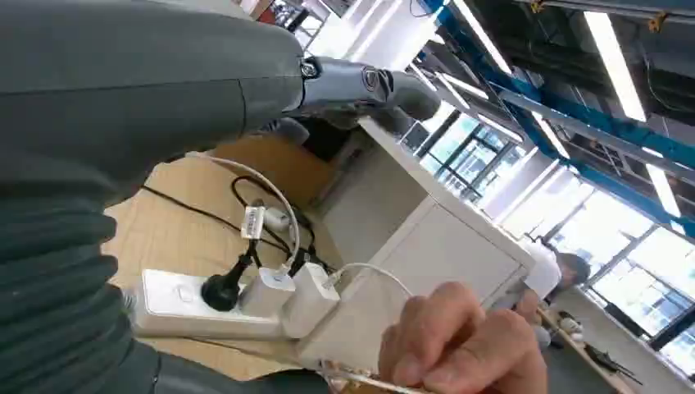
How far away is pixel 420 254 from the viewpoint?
0.363 meters

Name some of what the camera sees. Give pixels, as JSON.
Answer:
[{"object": "card", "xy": [361, 379]}]

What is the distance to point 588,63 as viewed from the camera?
3080 mm

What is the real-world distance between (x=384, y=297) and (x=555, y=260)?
5.786 ft

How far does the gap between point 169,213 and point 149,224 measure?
0.044 meters

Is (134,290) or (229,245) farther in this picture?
(229,245)

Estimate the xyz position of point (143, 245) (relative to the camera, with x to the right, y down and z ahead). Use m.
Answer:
(-0.226, 0.050, 0.377)

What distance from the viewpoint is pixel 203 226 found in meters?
0.478

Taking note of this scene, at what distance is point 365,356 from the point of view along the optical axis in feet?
1.361

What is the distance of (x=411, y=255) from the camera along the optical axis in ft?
1.181

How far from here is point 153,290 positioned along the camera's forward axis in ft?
0.978

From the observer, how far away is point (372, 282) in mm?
363

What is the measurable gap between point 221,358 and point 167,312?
0.070 metres

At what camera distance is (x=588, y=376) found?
1.861 m

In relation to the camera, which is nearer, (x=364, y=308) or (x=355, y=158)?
(x=364, y=308)

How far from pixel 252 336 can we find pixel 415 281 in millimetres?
178

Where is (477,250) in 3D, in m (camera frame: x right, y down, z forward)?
(0.137, 0.057, 0.388)
